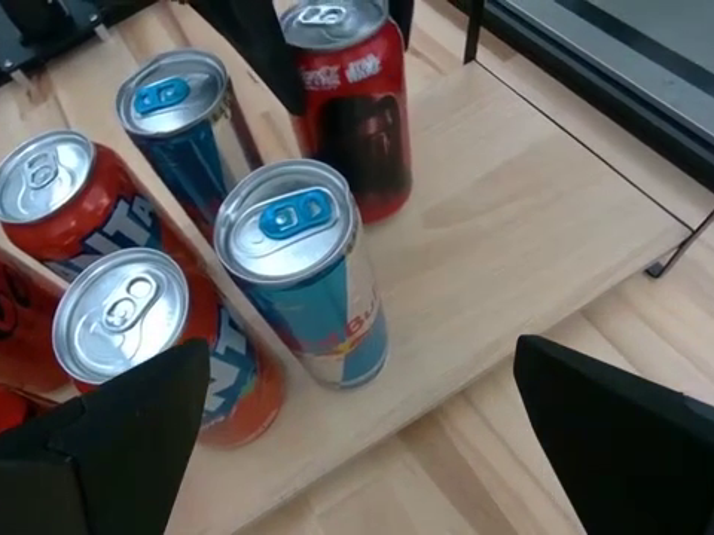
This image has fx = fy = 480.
Input: How far off is the surface at (475, 305) from whoever took this picture? A rough figure will do.
Output: 11 inches
Input: Is the surface at (339, 79) nearer the camera than the surface at (640, 101) is? Reply YES or NO.
Output: YES
Input: What's the range from the camera to the surface at (82, 357)? A rough figure will do.
Output: 7 inches
